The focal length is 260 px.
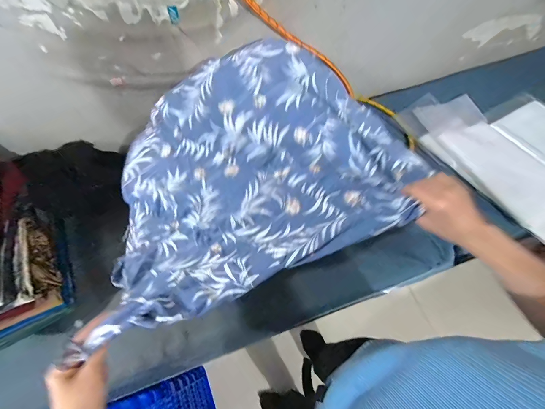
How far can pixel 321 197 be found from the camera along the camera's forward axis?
18.59 inches

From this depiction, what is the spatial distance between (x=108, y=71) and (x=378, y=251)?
2.388ft

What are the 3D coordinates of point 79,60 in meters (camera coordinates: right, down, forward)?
(-0.399, -0.297, 0.523)

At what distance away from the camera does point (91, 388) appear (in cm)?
31.6

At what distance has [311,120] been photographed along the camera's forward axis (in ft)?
1.653

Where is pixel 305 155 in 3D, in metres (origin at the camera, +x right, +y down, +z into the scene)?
(0.066, -0.099, 0.517)

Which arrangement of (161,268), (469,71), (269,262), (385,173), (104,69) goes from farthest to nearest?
(469,71), (104,69), (385,173), (161,268), (269,262)

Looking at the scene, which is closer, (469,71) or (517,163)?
(517,163)

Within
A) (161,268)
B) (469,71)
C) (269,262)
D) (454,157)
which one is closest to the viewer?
(269,262)

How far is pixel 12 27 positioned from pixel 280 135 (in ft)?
1.682

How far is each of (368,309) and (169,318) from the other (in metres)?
1.115

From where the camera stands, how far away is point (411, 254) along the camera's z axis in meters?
0.589

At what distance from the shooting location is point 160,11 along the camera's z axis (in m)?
0.500

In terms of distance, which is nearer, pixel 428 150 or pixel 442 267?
pixel 442 267

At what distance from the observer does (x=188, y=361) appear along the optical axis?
1.855ft

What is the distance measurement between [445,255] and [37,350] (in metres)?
1.060

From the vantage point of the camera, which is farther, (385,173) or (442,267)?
(442,267)

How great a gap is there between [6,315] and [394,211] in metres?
0.732

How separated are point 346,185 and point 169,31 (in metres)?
0.483

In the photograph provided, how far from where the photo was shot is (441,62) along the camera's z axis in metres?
1.127

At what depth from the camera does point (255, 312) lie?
0.609 metres

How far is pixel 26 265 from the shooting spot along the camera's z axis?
51.0cm

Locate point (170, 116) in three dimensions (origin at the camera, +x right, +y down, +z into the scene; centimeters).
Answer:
(-22.1, -19.0, 55.3)
